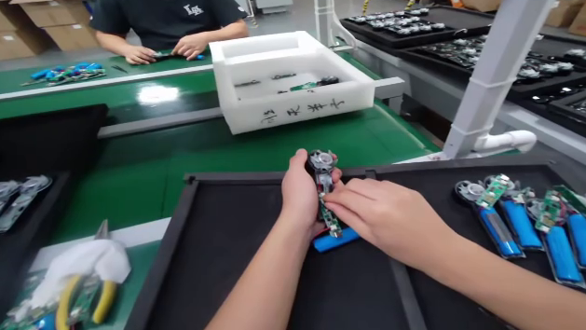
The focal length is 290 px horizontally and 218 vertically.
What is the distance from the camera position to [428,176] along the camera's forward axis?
1.468 ft

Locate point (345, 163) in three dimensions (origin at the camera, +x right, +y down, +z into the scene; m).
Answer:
(0.104, -0.006, 0.581)

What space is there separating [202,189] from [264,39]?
0.711 meters

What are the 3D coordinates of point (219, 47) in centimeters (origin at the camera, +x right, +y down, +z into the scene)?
(-22.7, -46.6, 81.4)

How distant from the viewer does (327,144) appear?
631mm

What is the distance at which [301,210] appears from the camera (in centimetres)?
36.4

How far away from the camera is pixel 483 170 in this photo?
44.4 cm

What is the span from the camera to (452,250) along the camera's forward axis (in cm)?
29.2

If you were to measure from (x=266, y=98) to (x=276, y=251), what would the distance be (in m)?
0.367

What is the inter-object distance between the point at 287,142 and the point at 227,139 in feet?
0.446

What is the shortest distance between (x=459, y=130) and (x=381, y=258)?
0.890 ft

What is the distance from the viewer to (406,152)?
1.872ft

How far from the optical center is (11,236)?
1.589 feet

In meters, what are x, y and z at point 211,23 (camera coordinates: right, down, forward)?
(-0.331, -0.740, 1.040)

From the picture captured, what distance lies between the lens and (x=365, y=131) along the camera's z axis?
63.5 cm

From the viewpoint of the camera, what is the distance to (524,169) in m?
0.437
